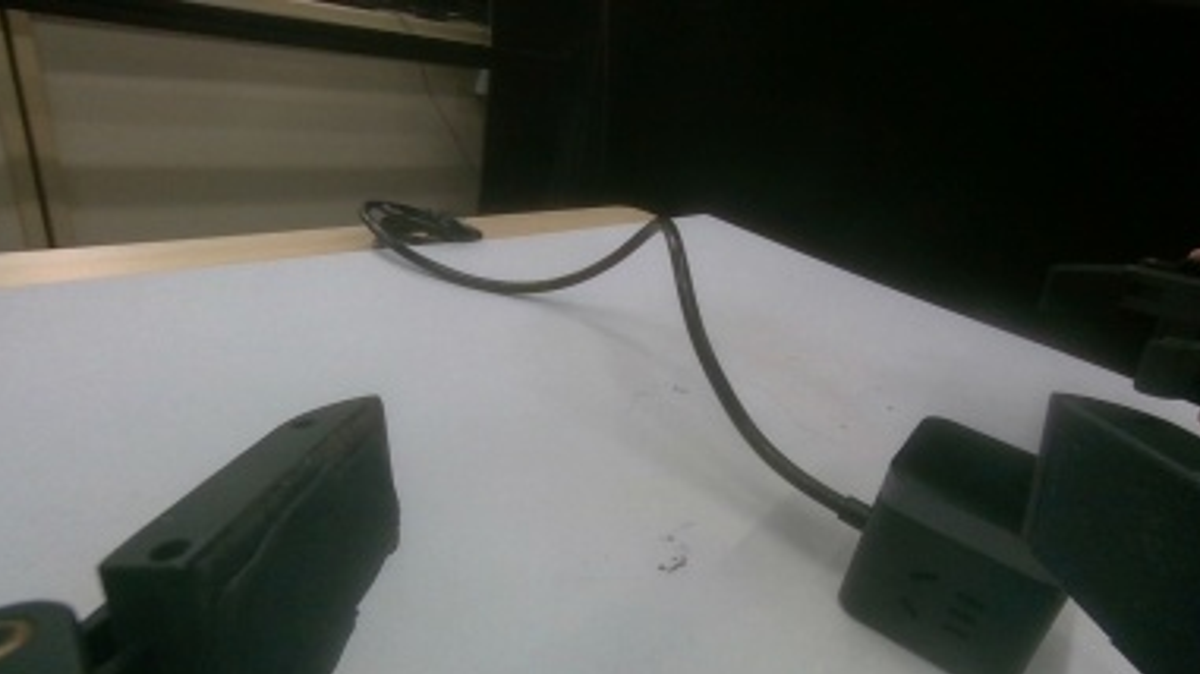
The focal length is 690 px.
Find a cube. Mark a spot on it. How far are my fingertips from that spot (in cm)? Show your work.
Where the fingertips would meet: at (701, 423), depth ≈ 11.4 cm
Cube: at (943, 574), depth ≈ 20.8 cm
Forward = object depth - fingertip depth = 20.8 - 11.4 = 9.4 cm
Right of the fingertips ≈ 8.2 cm
Down from the fingertips ≈ 5.2 cm
Total distance = √(forward² + right² + down²) = √(9.4² + 8.2² + 5.2²) = 13.5 cm
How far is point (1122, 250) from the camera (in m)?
0.705
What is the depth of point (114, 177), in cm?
121.8
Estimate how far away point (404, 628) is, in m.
0.195
